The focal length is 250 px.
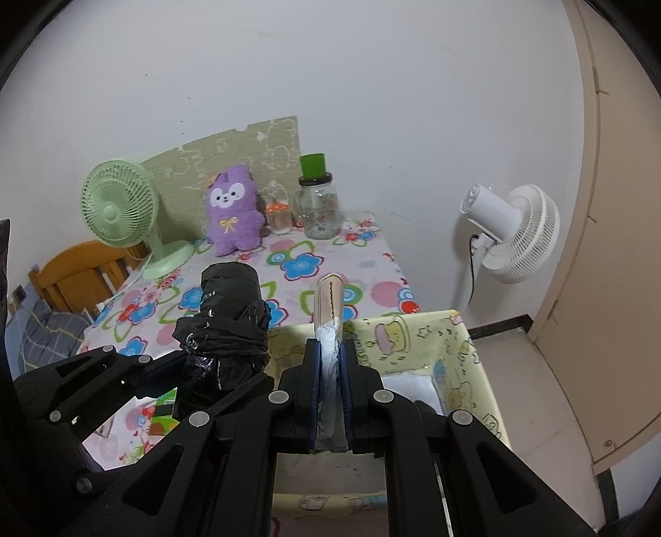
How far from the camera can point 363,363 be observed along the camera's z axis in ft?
0.805

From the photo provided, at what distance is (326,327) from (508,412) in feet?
3.779

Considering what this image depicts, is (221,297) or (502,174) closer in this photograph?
(221,297)

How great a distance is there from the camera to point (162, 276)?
0.540m

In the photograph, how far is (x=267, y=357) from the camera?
0.135 metres

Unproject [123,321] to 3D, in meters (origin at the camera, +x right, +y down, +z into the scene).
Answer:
(-0.445, 0.084, 0.414)

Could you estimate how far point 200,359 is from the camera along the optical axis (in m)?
0.108

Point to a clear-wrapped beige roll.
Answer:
[329, 301]

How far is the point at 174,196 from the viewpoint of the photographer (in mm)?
605

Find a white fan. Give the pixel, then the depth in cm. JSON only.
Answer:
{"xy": [512, 231], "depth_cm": 51.3}

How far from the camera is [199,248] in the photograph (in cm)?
62.9

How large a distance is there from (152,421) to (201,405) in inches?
7.84

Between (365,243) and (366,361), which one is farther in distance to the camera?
(365,243)

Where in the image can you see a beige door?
(611, 206)

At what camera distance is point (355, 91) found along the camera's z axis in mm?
488

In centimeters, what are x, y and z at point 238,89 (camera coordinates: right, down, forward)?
(-21.9, -47.4, 46.0)

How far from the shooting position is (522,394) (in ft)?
2.704

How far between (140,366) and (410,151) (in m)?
0.699

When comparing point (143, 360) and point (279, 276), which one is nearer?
point (143, 360)

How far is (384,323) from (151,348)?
38.6cm

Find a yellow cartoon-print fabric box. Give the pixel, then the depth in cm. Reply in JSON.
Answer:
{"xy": [454, 343], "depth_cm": 20.6}
